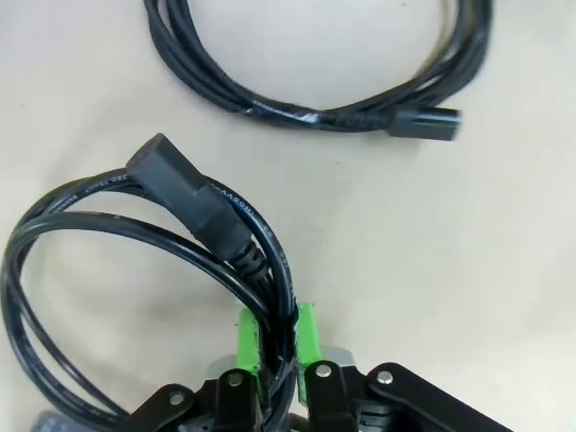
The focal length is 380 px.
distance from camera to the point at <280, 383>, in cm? The point at <280, 383> sits 14.9 centimeters from the camera.
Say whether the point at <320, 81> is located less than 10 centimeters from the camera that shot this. no
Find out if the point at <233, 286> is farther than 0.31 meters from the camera no
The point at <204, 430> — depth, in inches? From where the picture was taken, the point at <204, 430> is about 3.6 inches away.
